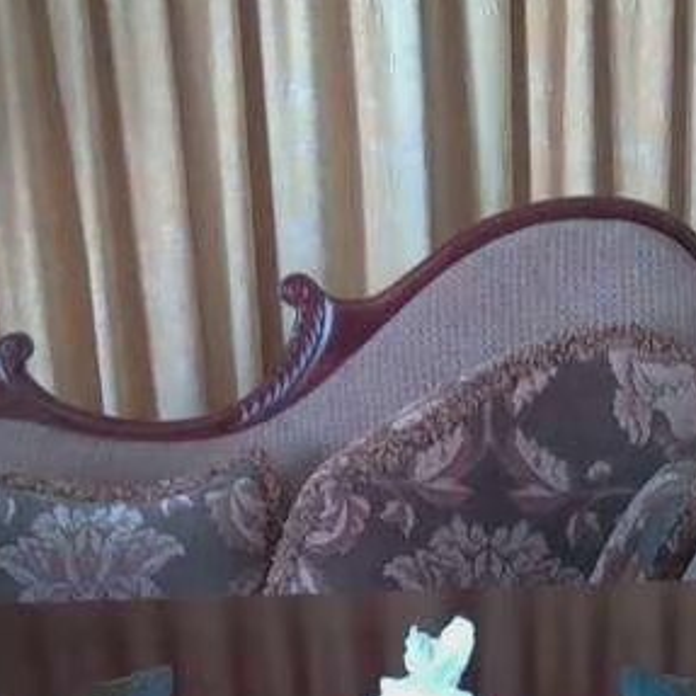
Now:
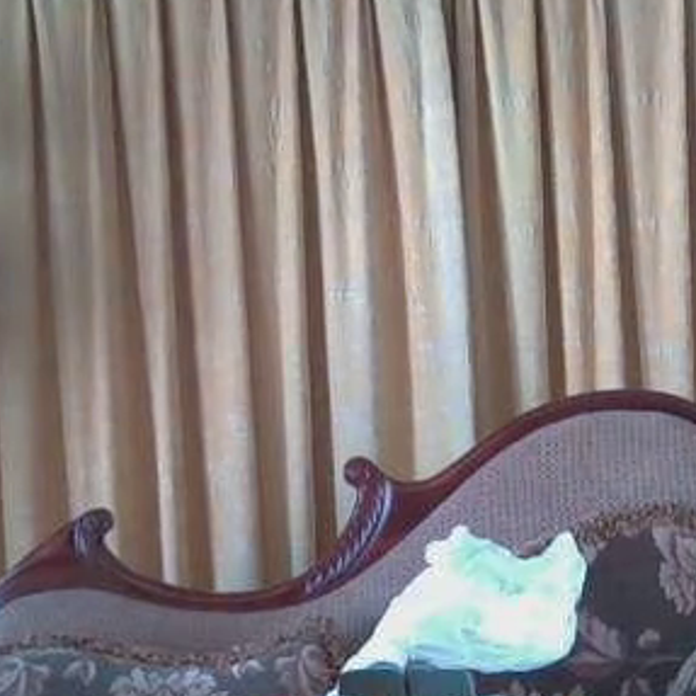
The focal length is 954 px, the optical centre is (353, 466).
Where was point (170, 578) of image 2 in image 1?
[108, 404]
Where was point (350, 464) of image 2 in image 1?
[288, 282]
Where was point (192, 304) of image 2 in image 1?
[117, 99]
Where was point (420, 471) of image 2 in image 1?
[371, 287]
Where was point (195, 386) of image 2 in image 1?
[125, 194]
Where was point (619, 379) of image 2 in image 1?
[589, 181]
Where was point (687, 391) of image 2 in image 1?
[660, 196]
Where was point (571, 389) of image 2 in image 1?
[535, 194]
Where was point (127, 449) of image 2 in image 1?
[55, 265]
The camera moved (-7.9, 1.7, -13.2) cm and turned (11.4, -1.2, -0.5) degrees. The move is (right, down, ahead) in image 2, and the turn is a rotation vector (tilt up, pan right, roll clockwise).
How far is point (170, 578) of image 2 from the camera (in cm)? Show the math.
Same point in image 1: (108, 404)
Lens distortion: small
Without the rotation = (108, 404) rotated by (-11.4, 1.2, 0.5) degrees = (127, 592)
Parallax in x = 127 - 170 = -43 px
Pixels from centre = 127 - 353 = -226 px
Depth = (focal length × move right - pixels from centre × move ahead) / parallax = (954 × (-7.9) - (-226) × (-13.2)) / (-43) = (-7536.6 - 2983.2) / (-43) = -10519.8 / (-43) = 244.6 cm
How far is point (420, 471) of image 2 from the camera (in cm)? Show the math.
Same point in image 1: (371, 287)
Lens distortion: small
Without the rotation = (371, 287) rotated by (-11.4, 1.2, 0.5) degrees = (391, 479)
Parallax in x = 391 - 420 = -29 px
Pixels from centre = 391 - 353 = 38 px
Depth = (focal length × move right - pixels from centre × move ahead) / parallax = (954 × (-7.9) - 38 × (-13.2)) / (-29) = (-7536.6 - (-501.6)) / (-29) = -7035 / (-29) = 242.6 cm
